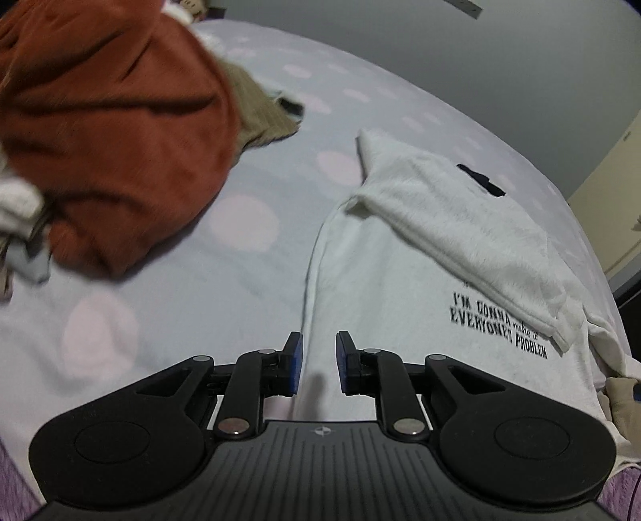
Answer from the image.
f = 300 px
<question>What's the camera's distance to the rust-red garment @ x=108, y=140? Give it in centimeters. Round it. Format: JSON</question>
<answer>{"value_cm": 16}</answer>
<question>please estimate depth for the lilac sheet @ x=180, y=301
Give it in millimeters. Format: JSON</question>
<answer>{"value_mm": 200}</answer>
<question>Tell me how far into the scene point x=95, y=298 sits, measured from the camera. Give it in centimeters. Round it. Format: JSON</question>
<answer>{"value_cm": 17}</answer>
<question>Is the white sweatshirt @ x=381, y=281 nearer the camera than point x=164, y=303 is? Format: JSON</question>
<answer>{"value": false}</answer>
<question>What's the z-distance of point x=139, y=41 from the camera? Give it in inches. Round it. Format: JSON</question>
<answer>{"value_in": 6}</answer>
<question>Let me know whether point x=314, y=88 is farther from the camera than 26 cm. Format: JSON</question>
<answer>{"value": true}</answer>
